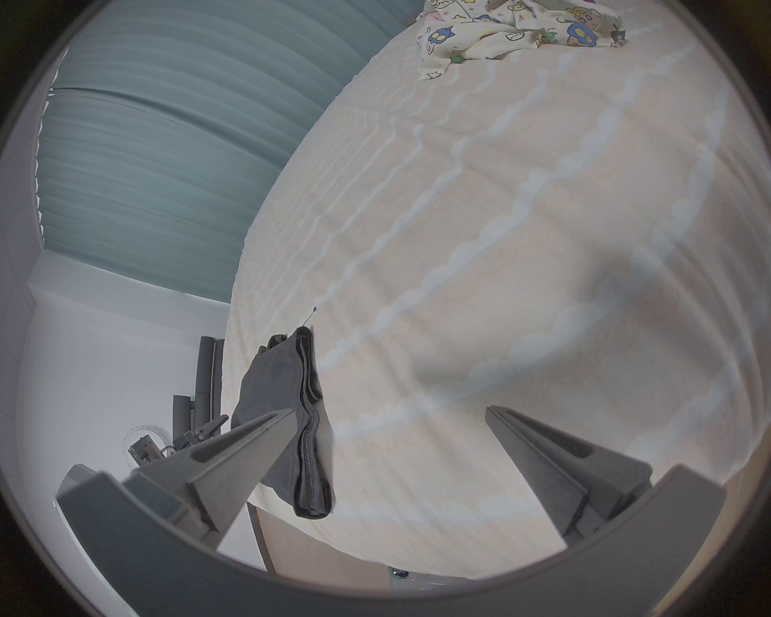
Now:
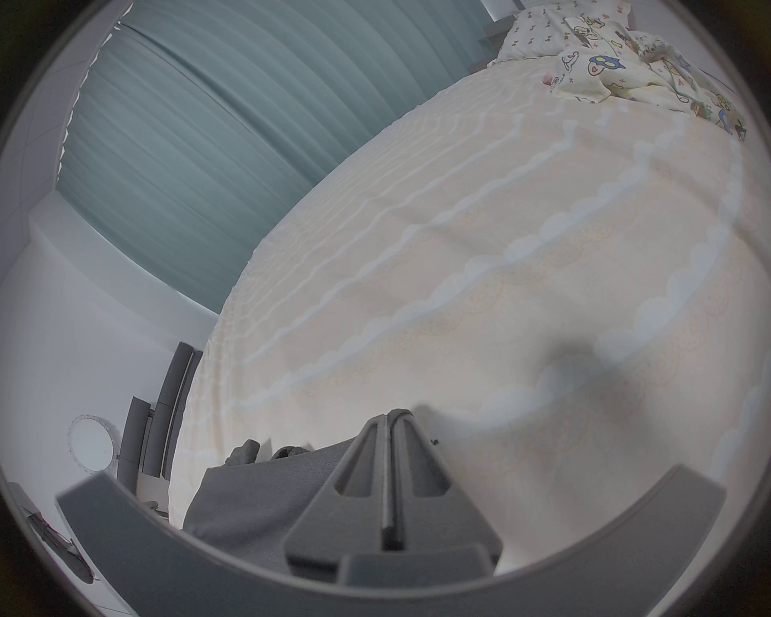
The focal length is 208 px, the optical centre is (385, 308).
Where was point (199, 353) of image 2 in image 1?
[221, 340]
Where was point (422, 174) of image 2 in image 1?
[329, 173]
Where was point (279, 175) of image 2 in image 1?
[249, 167]
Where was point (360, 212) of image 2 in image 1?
[302, 206]
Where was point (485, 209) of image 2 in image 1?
[341, 203]
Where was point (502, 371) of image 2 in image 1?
[329, 279]
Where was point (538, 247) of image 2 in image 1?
[349, 223]
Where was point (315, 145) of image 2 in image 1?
[274, 132]
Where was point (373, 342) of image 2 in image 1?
[302, 281]
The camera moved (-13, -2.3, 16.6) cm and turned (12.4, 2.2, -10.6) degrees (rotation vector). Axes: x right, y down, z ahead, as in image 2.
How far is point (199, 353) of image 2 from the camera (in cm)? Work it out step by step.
Match in image 1: (221, 340)
Lens distortion: too large to triangulate
Depth by eye: about 151.1 cm
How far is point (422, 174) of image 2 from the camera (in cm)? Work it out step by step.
Match in image 1: (329, 173)
Lens distortion: too large to triangulate
Depth by eye: about 24.4 cm
